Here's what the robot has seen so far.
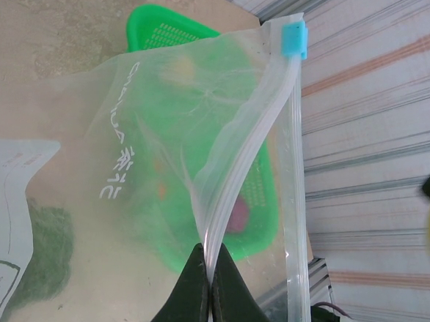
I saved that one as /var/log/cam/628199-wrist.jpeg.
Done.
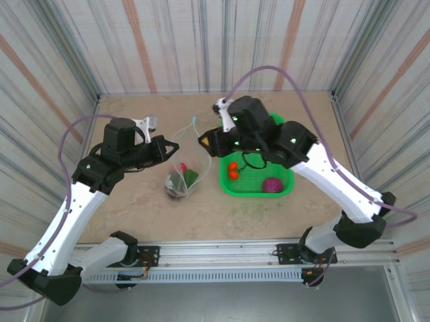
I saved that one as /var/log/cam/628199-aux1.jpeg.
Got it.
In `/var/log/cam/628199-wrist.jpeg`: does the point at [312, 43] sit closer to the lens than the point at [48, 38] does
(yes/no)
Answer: no
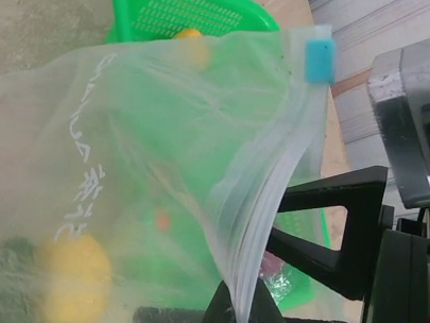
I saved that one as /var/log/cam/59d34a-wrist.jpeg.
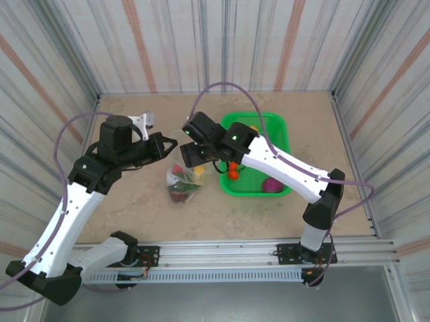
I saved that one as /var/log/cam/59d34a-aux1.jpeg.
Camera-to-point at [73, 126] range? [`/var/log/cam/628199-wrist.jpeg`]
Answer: about 369 mm
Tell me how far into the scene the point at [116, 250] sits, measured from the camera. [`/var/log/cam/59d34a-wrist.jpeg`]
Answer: about 363 mm
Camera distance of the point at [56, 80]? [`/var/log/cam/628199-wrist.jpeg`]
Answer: about 372 mm
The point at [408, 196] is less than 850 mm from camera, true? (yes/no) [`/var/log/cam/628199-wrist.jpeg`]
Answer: yes
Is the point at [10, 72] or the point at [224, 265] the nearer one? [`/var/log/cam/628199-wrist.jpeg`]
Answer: the point at [224, 265]
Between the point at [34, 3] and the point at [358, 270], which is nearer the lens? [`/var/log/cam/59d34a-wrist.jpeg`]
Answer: the point at [358, 270]
